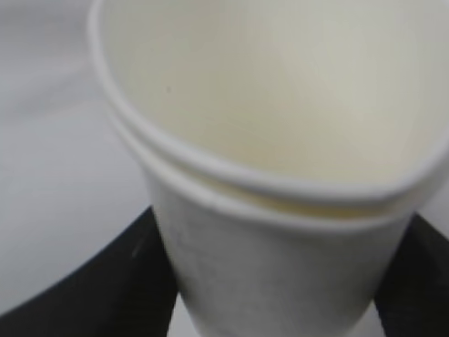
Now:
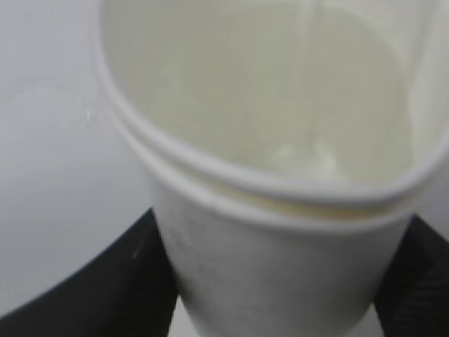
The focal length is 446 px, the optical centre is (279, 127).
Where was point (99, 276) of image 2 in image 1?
on the gripper
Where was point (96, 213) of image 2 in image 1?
[9, 289]
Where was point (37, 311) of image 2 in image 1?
on the gripper
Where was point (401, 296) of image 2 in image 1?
on the gripper
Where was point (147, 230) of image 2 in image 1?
on the gripper
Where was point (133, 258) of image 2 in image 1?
on the gripper
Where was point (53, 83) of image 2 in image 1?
out of view
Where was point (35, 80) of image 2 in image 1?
out of view
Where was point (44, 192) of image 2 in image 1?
out of view
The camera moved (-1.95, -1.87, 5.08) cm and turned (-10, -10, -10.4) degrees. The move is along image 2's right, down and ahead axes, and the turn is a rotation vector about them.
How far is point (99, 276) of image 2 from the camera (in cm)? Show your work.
Same point in image 1: it moves with the camera, so can't triangulate
Depth ≈ 7.9 cm
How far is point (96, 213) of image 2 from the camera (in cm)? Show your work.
Same point in image 1: (9, 289)
Lens distortion: small
With the camera's turn undone = (9, 289) rotated by (10, 10, 10.4) degrees = (99, 158)
Shift in y = 158 − 213 = -55 px
Pixels from centre = 158 − 127 = 31 px
Depth = (focal length × move down − pixels from centre × move ahead) / shift = (446 × (-1.87) − 31 × 5.08) / (-55) = (-834.02 − 157.48) / (-55) = -991.5 / (-55) = 18.0 cm
